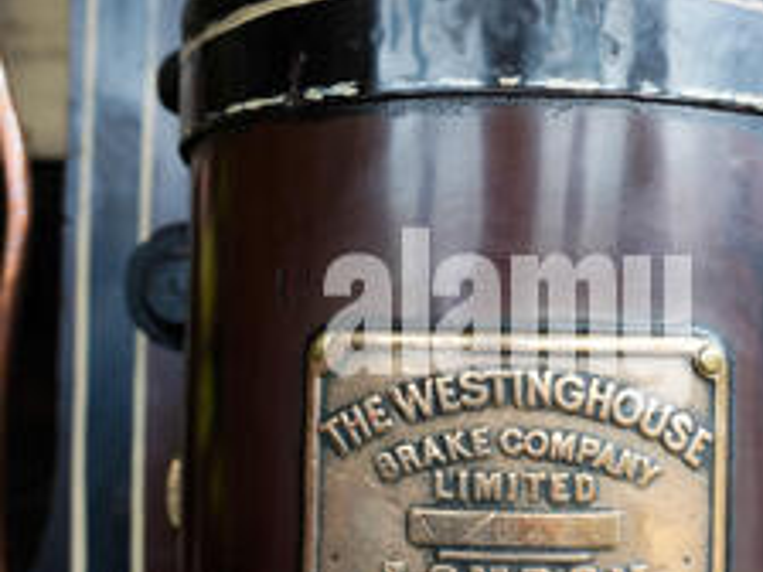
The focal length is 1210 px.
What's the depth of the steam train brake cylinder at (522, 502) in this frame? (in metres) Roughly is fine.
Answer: 0.43 metres
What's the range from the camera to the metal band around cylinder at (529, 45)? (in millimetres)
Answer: 436 millimetres
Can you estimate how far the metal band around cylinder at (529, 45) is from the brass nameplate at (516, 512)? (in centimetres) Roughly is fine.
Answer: 17 centimetres
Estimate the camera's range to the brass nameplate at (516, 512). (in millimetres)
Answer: 430 millimetres
